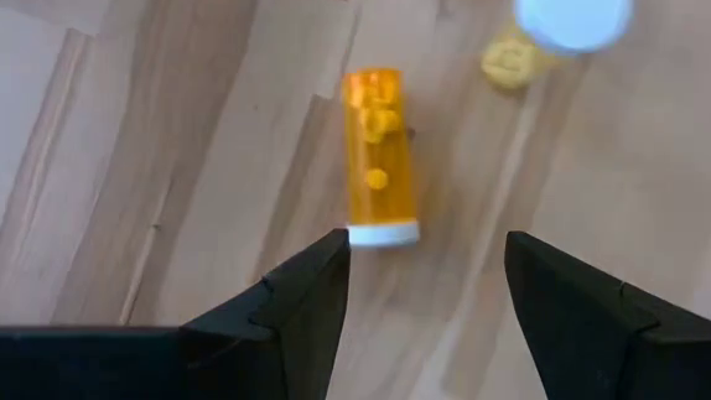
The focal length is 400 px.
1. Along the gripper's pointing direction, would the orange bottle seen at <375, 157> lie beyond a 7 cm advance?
No
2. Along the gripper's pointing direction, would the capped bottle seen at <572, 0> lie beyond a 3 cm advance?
No
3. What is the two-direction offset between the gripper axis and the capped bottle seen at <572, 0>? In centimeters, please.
3.3 right and 6.4 up
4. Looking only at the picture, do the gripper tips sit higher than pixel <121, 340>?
Yes
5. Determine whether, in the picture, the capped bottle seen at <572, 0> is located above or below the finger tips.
Above
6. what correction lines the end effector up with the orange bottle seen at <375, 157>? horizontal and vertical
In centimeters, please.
1.8 left and 1.5 up
